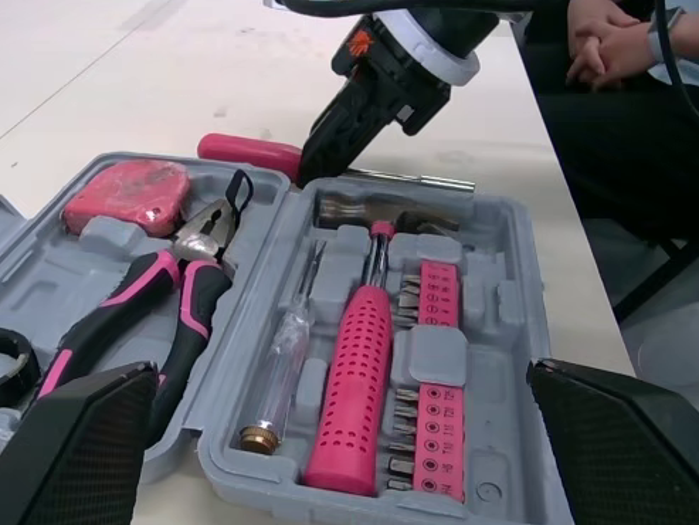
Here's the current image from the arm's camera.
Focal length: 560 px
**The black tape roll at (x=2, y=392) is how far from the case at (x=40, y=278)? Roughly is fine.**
0.08 metres.

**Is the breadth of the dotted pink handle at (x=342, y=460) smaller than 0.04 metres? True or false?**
True.

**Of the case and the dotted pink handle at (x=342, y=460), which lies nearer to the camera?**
The dotted pink handle.

